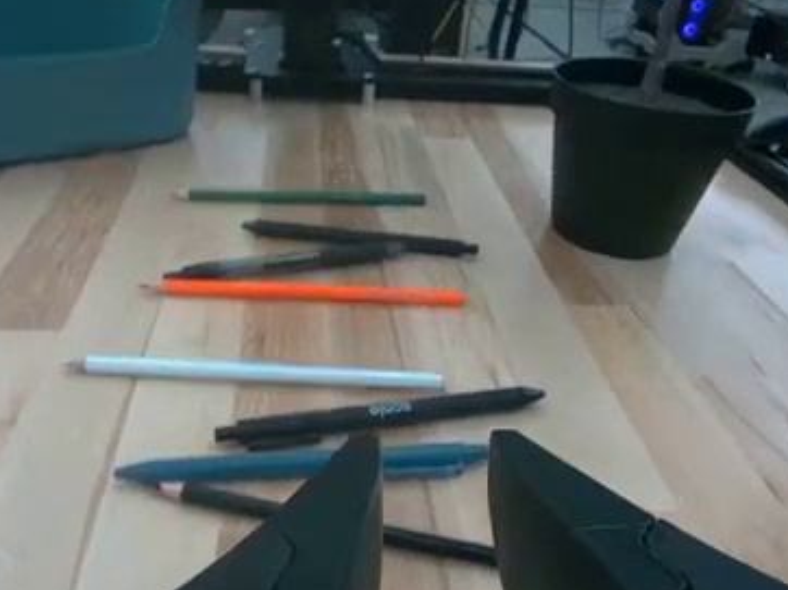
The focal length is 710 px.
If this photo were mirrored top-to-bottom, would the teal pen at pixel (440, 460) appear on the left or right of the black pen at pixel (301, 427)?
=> right
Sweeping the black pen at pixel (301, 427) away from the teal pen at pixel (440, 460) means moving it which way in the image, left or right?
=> left
